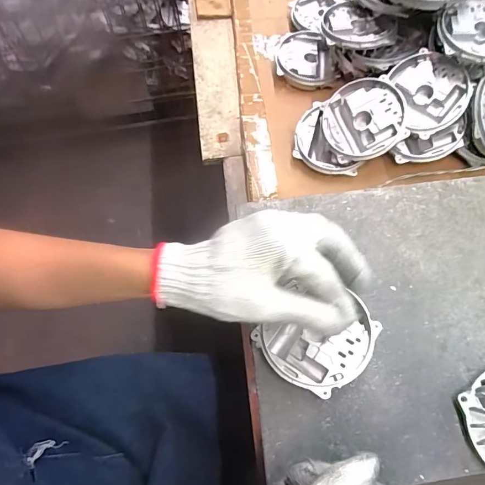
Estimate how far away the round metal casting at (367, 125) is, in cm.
51.2
